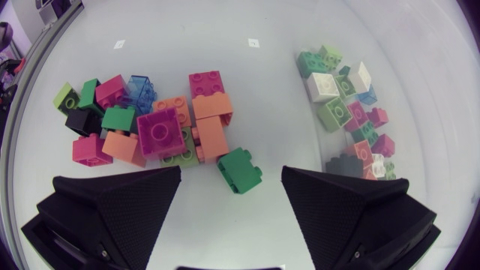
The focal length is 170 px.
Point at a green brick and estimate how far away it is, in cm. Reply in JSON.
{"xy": [242, 175], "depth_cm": 12.2}
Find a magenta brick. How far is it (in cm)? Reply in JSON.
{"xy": [162, 142], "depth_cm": 11.3}
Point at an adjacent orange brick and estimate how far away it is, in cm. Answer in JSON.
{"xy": [121, 145], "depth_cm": 11.4}
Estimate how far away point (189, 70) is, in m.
0.19
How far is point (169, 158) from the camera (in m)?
0.13
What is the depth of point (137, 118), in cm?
11.3
